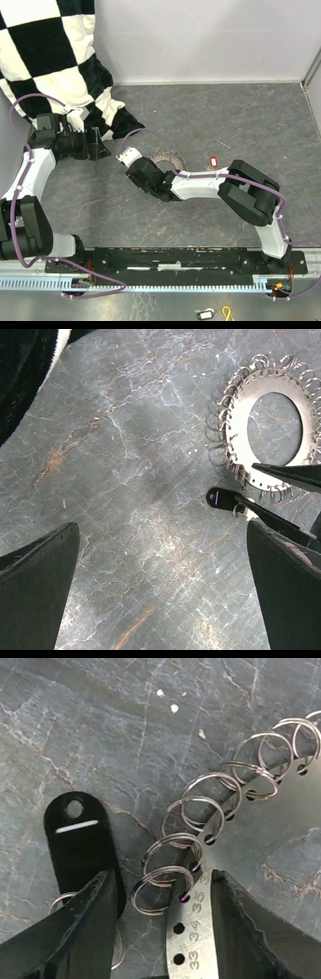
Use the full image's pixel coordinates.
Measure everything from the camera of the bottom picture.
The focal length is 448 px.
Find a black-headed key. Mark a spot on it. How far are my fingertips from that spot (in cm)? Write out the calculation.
Where the fingertips would meet: at (163, 880), depth ≈ 15.0 cm
Black-headed key: at (78, 839), depth ≈ 15.4 cm
Ahead = object depth - fingertip depth = 15.4 - 15.0 = 0.4 cm
Right of the fingertips ≈ -2.9 cm
Down from the fingertips ≈ -1.4 cm
Straight-line distance = √(ahead² + right² + down²) = √(0.4² + (-2.9)² + (-1.4)²) = 3.2 cm
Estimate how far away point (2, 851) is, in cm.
15.0
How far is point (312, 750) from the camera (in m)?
0.172
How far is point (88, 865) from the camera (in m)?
0.154
